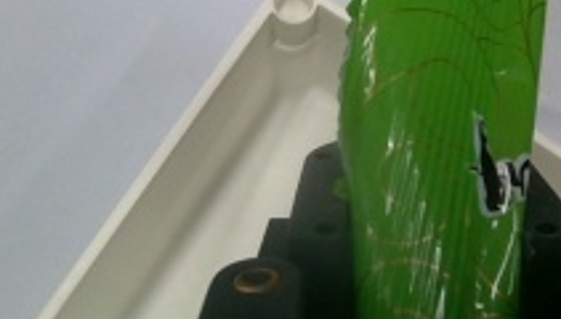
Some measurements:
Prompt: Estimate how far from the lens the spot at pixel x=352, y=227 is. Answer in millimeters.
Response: 84

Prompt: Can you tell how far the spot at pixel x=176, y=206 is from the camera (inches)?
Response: 10.4

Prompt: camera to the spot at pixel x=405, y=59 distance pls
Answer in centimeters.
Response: 7.9

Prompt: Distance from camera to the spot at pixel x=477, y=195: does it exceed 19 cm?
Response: No.

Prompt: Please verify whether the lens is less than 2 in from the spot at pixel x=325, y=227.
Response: No.

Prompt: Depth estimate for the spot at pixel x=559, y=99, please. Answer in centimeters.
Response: 31.1

